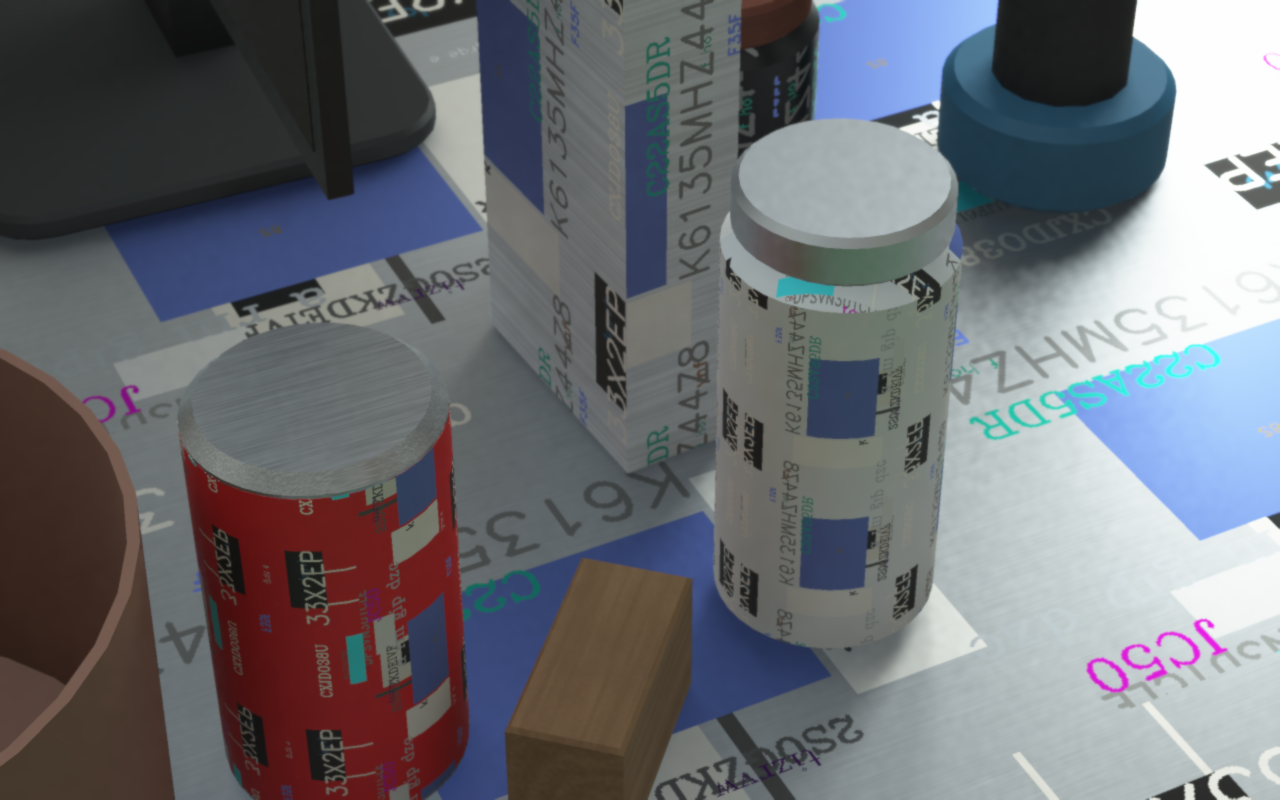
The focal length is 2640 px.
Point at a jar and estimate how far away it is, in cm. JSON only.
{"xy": [834, 380], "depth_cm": 67.9}
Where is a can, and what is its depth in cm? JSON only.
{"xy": [329, 563], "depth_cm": 63.3}
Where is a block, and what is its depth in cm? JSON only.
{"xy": [603, 688], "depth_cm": 67.7}
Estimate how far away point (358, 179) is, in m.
0.931
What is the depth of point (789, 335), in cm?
67.4
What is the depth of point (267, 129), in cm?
93.8
